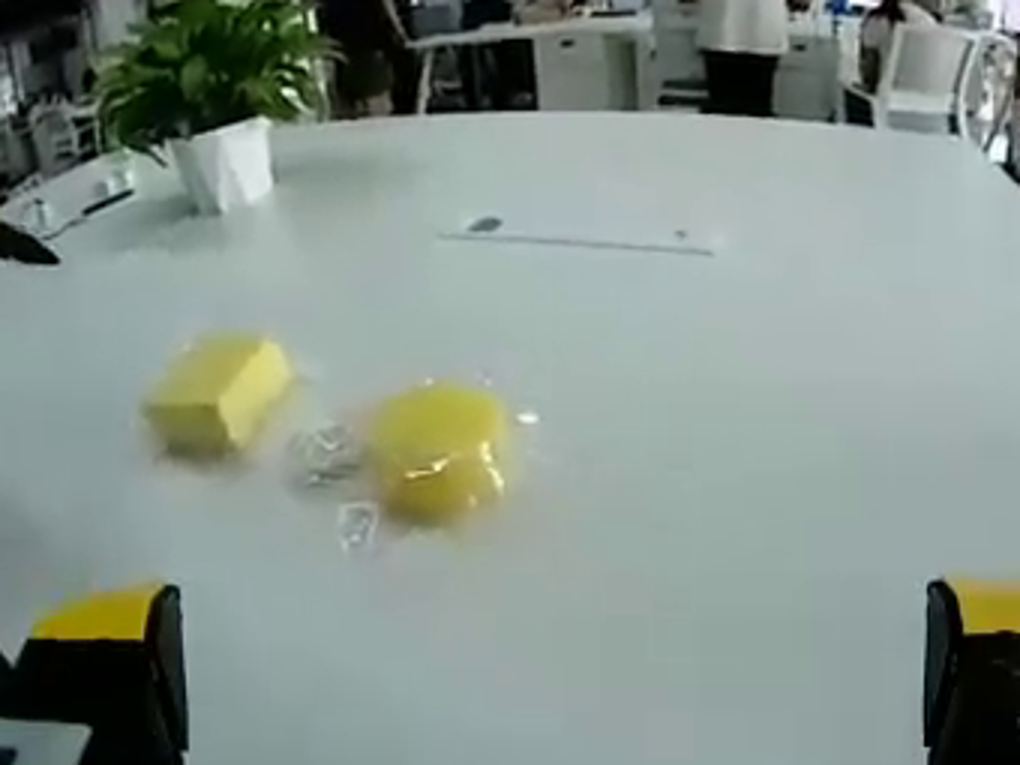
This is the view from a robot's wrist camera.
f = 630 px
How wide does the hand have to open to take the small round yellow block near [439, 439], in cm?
I'd estimate 7.4 centimeters.
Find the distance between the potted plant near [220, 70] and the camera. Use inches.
About 28.6 inches from the camera.
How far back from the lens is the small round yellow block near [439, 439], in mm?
It's about 323 millimeters away.
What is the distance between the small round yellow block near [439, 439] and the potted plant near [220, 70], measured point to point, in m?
Approximately 0.689 meters.
